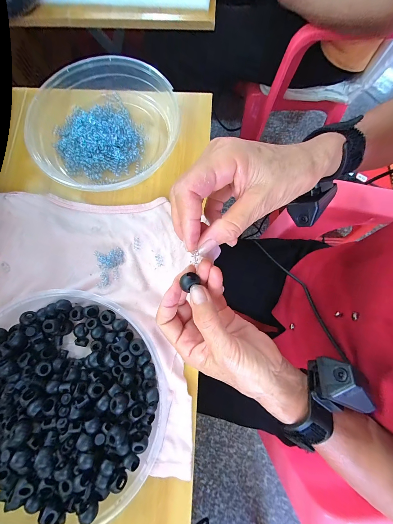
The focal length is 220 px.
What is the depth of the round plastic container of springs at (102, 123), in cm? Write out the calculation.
Edge pixels: (25, 122), (180, 122)
Actual span ~ 21.9 cm
Apparent span = 180 - 25 = 155 px
Depth = focal length * actual span / apparent span = 220 * 21.9 / 155 = 31.1 cm
